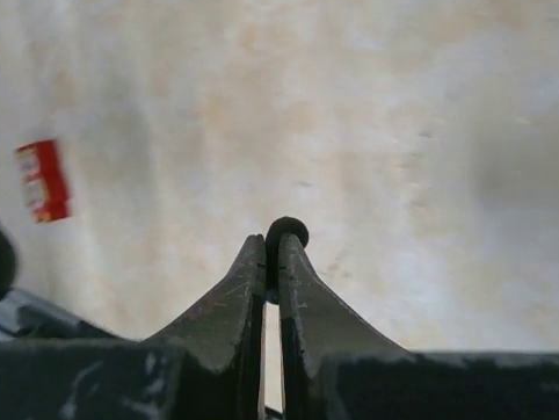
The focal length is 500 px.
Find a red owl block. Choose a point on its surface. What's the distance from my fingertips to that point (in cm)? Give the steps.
Where the fingertips would meet: pixel (275, 243), depth ≈ 14.9 cm
Red owl block: pixel (44, 185), depth ≈ 42.2 cm
Forward = object depth - fingertip depth = 42.2 - 14.9 = 27.3 cm
Right of the fingertips ≈ -20.2 cm
Down from the fingertips ≈ -1.1 cm
Straight-line distance = √(forward² + right² + down²) = √(27.3² + (-20.2)² + (-1.1)²) = 34.0 cm
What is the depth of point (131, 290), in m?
0.383
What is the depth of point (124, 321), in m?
0.402
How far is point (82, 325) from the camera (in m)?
0.460
